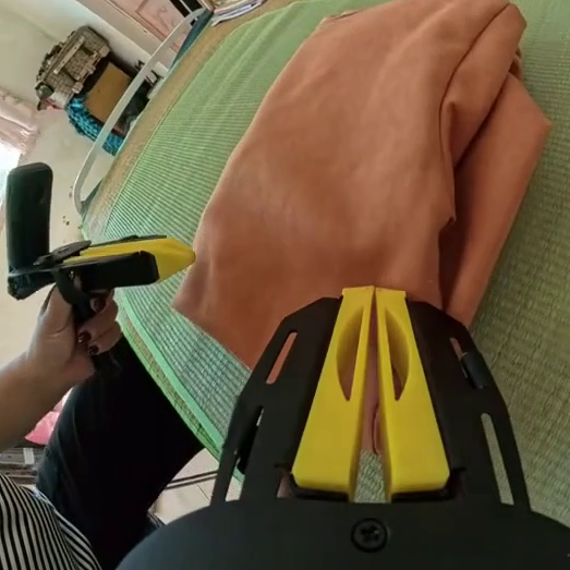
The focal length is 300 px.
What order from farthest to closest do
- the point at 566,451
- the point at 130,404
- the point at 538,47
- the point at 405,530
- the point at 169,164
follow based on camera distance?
1. the point at 169,164
2. the point at 130,404
3. the point at 538,47
4. the point at 566,451
5. the point at 405,530

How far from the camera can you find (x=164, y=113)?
807 mm

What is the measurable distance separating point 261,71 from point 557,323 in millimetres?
617

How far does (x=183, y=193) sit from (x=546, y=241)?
0.536 meters

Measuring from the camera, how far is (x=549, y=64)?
0.593 feet

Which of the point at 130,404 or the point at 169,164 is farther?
the point at 169,164

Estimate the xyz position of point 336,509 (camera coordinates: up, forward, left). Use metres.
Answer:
(-0.041, 0.046, -0.007)

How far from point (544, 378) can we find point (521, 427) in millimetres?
36

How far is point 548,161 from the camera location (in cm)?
17.1

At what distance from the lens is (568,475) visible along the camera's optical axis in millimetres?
111

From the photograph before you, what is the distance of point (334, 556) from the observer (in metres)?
0.039

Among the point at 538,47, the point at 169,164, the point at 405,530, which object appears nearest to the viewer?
the point at 405,530

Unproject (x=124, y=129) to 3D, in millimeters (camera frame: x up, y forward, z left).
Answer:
(1169, 2093, 1300)

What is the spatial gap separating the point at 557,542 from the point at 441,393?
4.5 centimetres

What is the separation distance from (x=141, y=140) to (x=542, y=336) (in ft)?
3.464

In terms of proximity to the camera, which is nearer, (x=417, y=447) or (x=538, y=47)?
(x=417, y=447)

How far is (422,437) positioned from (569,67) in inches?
14.47

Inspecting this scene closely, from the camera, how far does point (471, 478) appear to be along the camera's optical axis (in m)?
0.048

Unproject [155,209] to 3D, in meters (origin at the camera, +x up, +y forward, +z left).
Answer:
(0.149, 0.598, 0.268)

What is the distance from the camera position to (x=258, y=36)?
0.593 metres

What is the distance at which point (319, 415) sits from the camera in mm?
70

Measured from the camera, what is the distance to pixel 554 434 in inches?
4.97

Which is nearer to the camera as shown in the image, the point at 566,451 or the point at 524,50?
the point at 566,451
